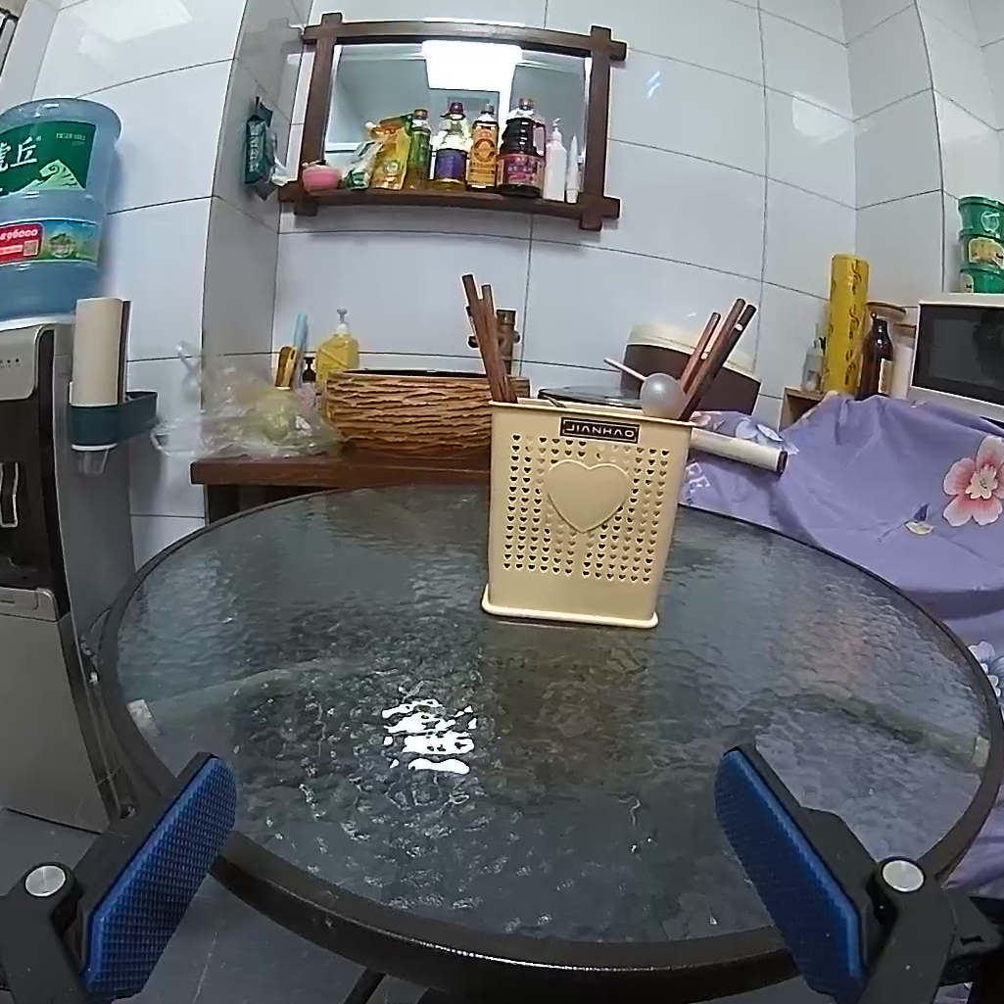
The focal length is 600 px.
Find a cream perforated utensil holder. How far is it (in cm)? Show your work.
Position in the image: (584, 485)
Edge pixels: (490, 505), (674, 521)
Size in the image = √((674 − 490)² + (521 − 505)²) = 185 px
Real size ≈ 13.1 cm
Depth = focal length × real size ÷ size in the image = 600 × 13.1 ÷ 185 = 42.5 cm
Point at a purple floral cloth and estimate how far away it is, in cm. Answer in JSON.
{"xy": [970, 547], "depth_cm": 67.0}
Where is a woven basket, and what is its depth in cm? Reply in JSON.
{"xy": [377, 409], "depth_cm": 96.6}
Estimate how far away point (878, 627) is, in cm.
47.0
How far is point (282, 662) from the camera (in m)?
0.36
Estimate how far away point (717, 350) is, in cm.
39.7
